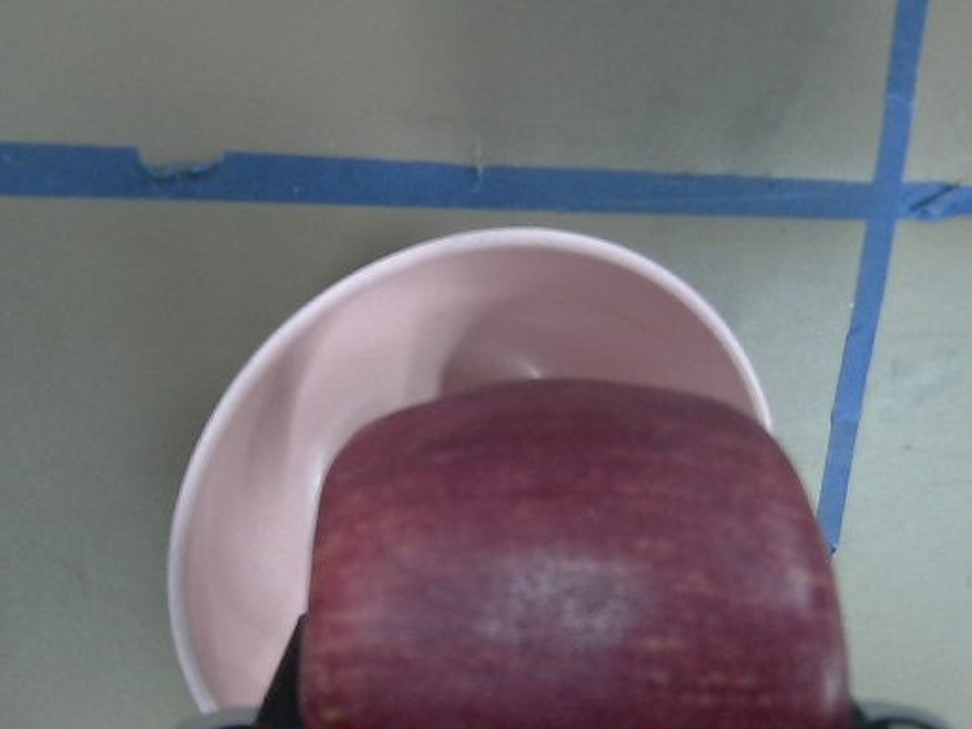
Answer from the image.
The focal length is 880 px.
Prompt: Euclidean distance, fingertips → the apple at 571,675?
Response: ~55mm

